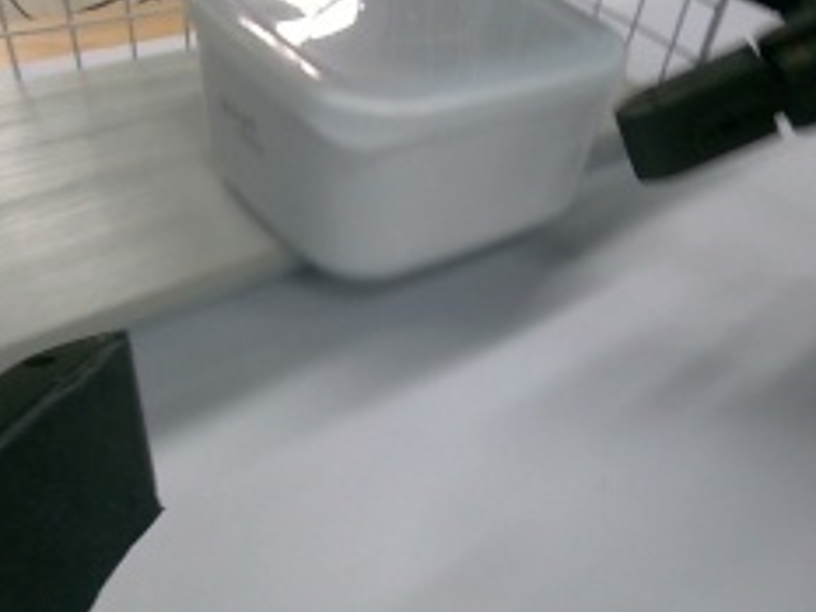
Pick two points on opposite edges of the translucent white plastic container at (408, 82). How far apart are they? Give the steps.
Actual size: about 12.9 cm
Opposite edges: (211, 124), (600, 124)
Size in pixels = 600 - 211 = 389 px
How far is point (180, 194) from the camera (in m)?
0.27
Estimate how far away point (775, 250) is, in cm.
32.3
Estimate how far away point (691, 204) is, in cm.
34.0
